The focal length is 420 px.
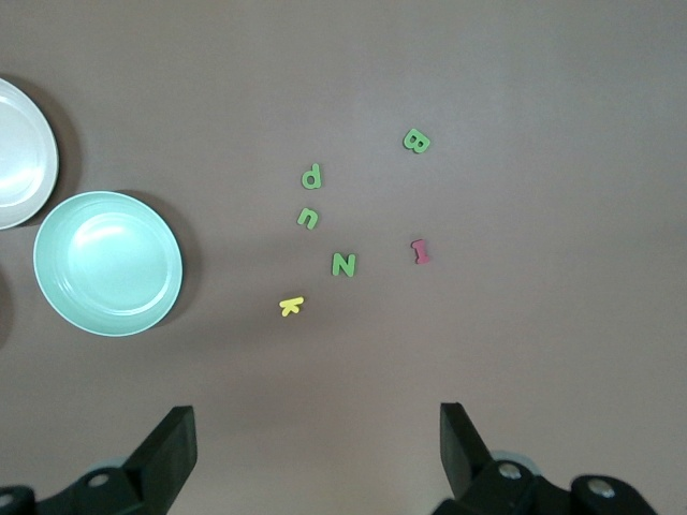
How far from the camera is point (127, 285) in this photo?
575 mm

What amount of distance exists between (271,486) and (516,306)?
46.4 cm

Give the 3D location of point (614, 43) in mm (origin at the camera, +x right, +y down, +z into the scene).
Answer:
(345, -278, 529)

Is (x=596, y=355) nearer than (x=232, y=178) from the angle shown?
No

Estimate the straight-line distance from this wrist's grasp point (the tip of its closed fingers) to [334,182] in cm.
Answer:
42.7

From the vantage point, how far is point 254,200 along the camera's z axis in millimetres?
562

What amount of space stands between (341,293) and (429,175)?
0.662 ft

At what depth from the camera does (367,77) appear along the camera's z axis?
0.535m

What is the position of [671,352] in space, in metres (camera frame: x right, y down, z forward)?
(0.479, 0.137, 0.605)

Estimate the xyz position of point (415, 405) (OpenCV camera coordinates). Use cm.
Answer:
(10.4, 21.8, 61.8)

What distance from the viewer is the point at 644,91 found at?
1.770 feet

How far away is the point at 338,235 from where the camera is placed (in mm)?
572

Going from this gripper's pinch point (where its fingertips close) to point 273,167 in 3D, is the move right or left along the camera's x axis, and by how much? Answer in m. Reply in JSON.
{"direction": "left", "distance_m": 0.086}

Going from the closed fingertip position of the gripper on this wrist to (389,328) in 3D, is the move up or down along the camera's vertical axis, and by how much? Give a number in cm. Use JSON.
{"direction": "down", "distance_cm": 4.0}

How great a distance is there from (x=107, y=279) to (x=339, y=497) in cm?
47.7

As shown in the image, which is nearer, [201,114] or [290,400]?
[201,114]

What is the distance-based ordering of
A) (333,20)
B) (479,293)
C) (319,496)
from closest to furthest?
1. (333,20)
2. (479,293)
3. (319,496)

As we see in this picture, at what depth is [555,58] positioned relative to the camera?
0.532 m

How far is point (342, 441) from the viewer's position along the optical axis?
0.628 metres

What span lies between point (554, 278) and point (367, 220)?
0.277 m

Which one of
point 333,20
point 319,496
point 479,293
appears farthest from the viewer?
point 319,496

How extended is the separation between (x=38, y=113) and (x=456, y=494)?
0.636 meters

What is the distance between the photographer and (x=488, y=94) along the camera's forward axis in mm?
540

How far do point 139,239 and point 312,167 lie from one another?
0.257 meters

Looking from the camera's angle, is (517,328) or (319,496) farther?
(319,496)

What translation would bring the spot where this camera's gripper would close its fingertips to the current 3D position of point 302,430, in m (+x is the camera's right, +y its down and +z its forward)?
(-0.055, 0.200, 0.461)

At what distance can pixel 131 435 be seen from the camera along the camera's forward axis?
625mm
